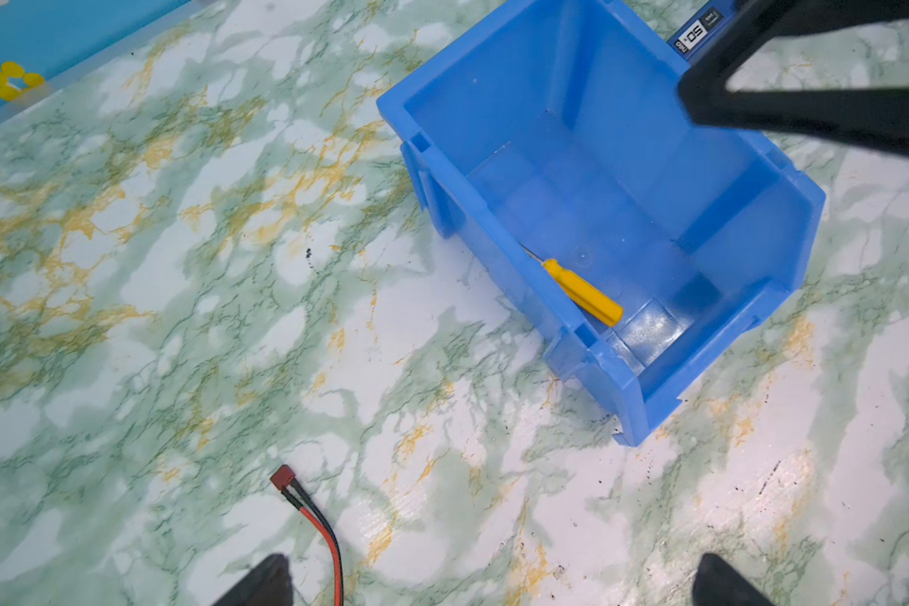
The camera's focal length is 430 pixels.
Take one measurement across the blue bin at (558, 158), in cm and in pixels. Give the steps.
Real size ≈ 24.2 cm
Opposite edges: (461, 36), (738, 335)
Size in pixels = √((738 - 461)² + (335 - 36)²) = 408 px
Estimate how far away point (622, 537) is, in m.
0.304
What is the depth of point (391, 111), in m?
0.241
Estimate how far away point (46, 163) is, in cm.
35.8
